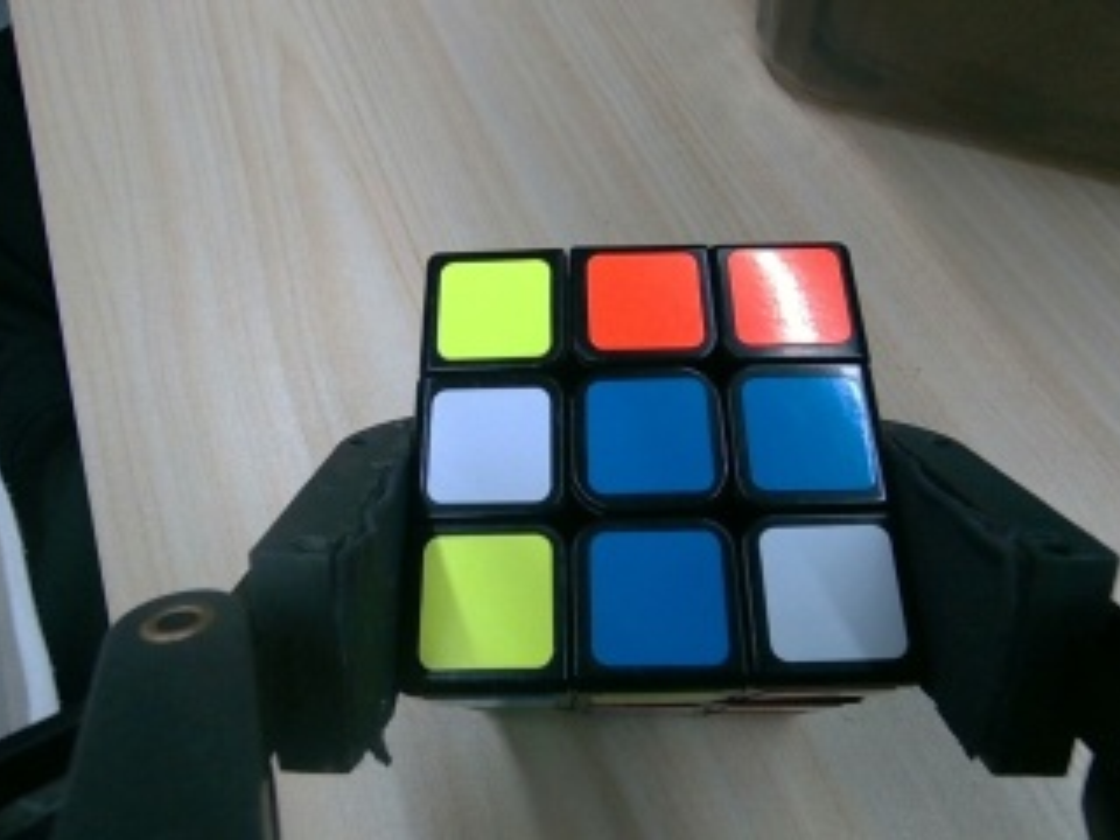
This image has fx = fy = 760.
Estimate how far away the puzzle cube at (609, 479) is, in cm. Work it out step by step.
Physical size ≈ 4.6 cm
Opposite edges: (421, 483), (879, 474)
Size in pixels = √((879 − 421)² + (483 − 474)²) = 458 px
Distance from the camera = focal length × physical size ÷ size in pixels = 760 × 4.6 ÷ 458 = 7.6 cm
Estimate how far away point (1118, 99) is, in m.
0.159
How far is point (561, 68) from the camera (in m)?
0.195
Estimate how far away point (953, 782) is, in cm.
12.3
